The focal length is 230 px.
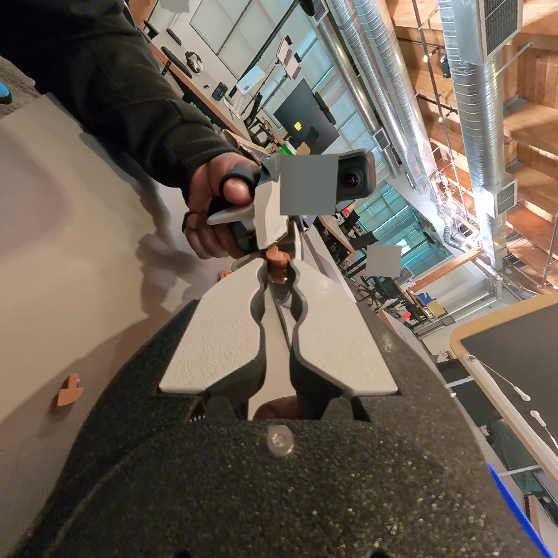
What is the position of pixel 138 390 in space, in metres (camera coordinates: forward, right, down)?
(0.062, -0.037, 0.030)

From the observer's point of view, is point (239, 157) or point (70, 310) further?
point (239, 157)

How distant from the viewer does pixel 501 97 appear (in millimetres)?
2573

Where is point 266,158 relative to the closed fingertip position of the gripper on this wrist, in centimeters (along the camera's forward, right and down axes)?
(4.3, -1.0, -8.7)

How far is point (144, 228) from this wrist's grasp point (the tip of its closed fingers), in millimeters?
179

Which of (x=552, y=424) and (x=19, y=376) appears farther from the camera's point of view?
(x=552, y=424)

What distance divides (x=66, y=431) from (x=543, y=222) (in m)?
6.045

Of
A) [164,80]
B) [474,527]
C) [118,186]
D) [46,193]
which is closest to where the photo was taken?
[474,527]

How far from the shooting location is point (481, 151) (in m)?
3.070

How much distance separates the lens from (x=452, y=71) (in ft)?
8.199

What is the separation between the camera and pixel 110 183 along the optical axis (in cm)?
24.7

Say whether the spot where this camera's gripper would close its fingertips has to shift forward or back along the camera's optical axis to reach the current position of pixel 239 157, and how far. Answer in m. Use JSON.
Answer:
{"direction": "forward", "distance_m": 0.086}

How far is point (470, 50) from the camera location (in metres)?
2.112

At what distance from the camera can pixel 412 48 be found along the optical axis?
3.863 m

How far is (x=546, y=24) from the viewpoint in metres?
2.063

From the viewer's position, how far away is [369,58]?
4.133m

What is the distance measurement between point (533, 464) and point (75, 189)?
3.795m

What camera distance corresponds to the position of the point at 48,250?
0.533 ft

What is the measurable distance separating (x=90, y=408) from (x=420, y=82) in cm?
601.7

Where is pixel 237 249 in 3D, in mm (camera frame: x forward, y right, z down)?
(220, -39, -27)

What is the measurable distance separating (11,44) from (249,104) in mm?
4753

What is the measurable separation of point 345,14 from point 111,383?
5776 mm

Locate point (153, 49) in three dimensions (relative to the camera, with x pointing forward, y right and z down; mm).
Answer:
(1294, -691, -1268)

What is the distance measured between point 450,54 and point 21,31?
11.578 feet

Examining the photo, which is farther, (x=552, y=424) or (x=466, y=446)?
(x=552, y=424)

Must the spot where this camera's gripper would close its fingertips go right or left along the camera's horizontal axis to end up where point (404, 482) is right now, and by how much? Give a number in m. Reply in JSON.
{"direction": "right", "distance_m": 0.024}

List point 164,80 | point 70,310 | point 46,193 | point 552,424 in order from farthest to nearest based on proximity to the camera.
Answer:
point 552,424, point 164,80, point 46,193, point 70,310
